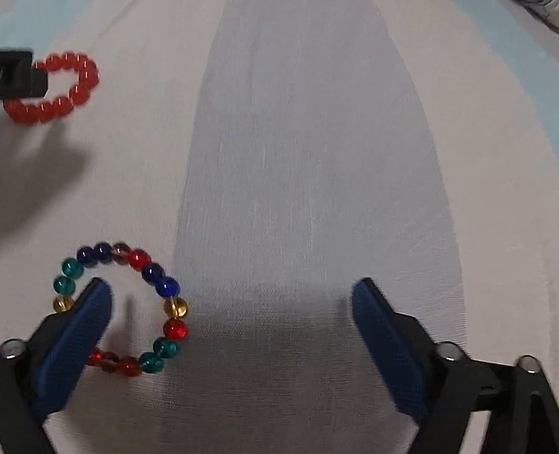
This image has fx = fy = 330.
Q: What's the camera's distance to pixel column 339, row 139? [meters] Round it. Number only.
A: 0.18
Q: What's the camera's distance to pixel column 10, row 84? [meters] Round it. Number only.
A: 0.09
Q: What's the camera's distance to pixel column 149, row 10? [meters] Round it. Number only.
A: 0.22
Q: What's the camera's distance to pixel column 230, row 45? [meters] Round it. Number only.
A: 0.20
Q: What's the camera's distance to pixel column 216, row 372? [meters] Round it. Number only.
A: 0.13
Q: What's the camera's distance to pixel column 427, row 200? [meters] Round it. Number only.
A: 0.17
